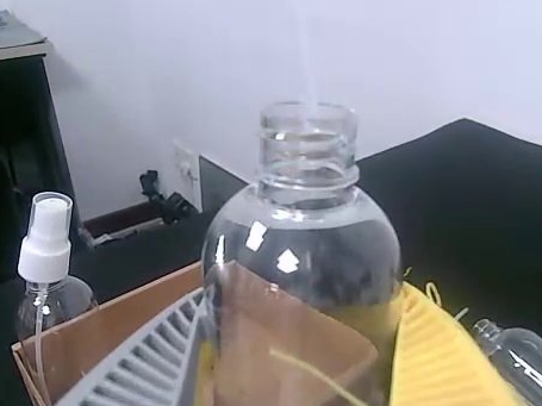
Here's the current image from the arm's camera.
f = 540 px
The distance from the camera to the point at (291, 25) minus the distance to the point at (230, 230) comes out to 33.1 inches.
From the camera's viewpoint, the closer of the point at (229, 149) and the point at (305, 10) is the point at (305, 10).
The distance between the lens and the point at (182, 70) is 52.5 inches.
The point at (87, 226) sits 68.0 inches from the camera.
The distance from the point at (291, 25) to the point at (230, 230) is 35.4 inches.
The depth at the point at (525, 91) is 24.9 inches.
Measured in 3D, the distance from the point at (182, 70) to the point at (525, 91) is 35.2 inches.
